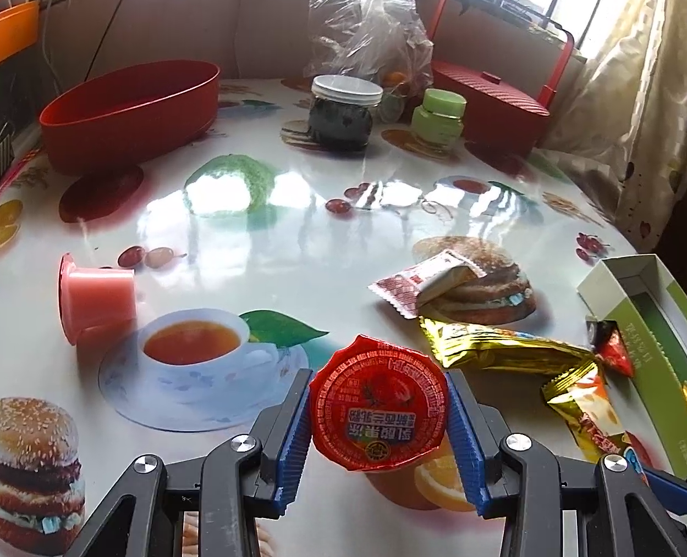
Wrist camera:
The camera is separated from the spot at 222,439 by 0.129 metres.
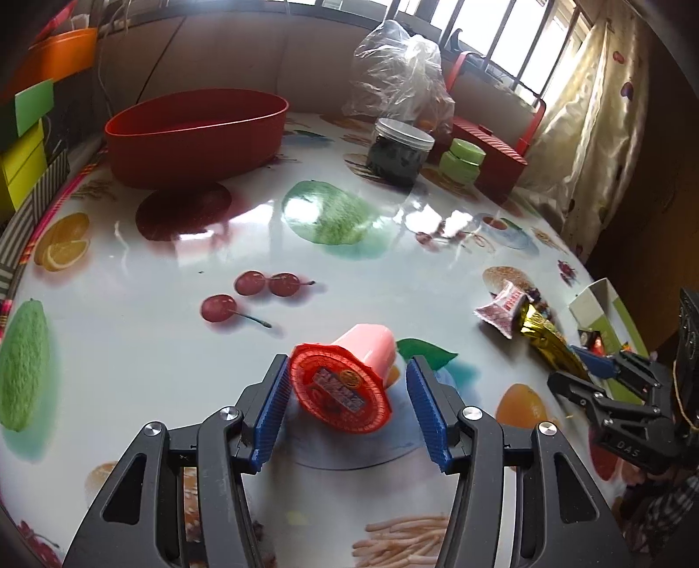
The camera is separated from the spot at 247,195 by 0.203 metres.
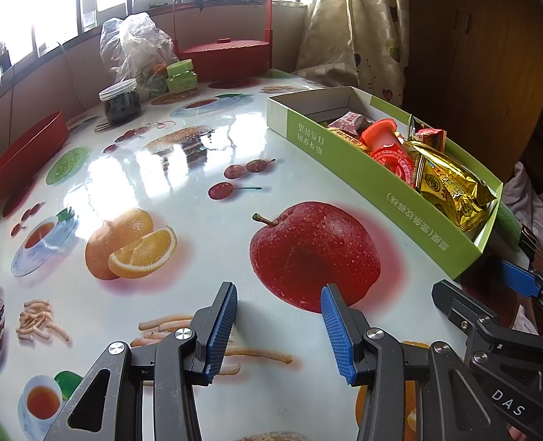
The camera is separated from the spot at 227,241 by 0.150 metres.
